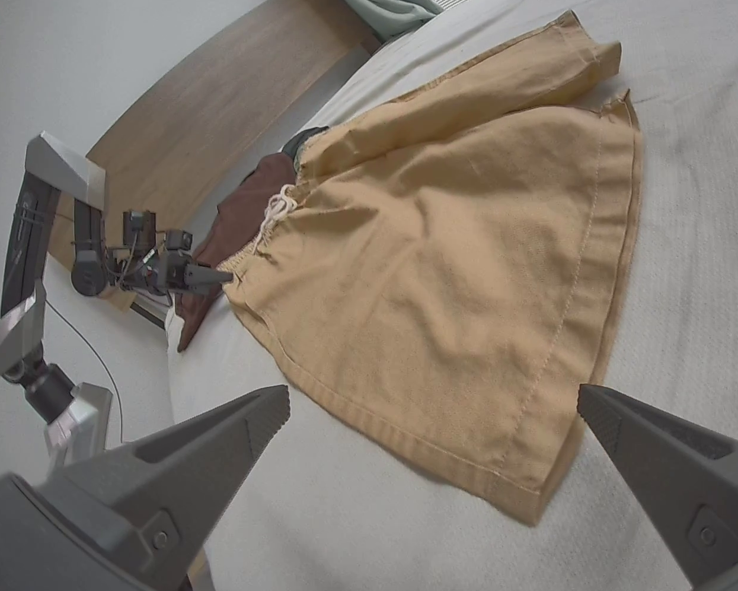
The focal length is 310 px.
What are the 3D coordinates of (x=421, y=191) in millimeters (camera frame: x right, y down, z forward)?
(43, -87, 248)

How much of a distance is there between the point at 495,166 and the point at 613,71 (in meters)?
0.115

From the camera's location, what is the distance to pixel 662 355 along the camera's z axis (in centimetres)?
8.4

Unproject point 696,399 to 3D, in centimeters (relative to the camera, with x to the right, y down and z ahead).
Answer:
(10.8, 4.3, 6.8)

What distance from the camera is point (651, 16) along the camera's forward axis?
13.8 centimetres

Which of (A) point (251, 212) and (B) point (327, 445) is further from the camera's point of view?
(A) point (251, 212)

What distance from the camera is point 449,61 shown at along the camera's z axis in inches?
16.02

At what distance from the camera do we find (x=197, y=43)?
0.818m

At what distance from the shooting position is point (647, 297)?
3.78 inches

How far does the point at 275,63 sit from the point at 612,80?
1196mm

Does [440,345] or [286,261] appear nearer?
[440,345]

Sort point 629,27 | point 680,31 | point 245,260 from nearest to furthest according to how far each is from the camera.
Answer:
point 680,31, point 629,27, point 245,260

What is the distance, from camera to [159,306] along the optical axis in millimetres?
954

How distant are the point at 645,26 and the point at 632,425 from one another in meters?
0.352

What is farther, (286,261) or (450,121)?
(286,261)

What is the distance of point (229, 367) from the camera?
356 millimetres

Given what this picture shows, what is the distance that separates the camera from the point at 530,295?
137mm

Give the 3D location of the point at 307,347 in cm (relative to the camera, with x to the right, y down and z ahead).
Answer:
(-5.0, 4.2, 25.3)

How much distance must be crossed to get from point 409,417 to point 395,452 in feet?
0.064

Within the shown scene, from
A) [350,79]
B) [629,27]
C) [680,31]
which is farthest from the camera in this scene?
[350,79]

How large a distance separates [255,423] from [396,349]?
110mm

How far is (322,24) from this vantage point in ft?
3.224

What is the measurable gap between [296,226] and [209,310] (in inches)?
10.42
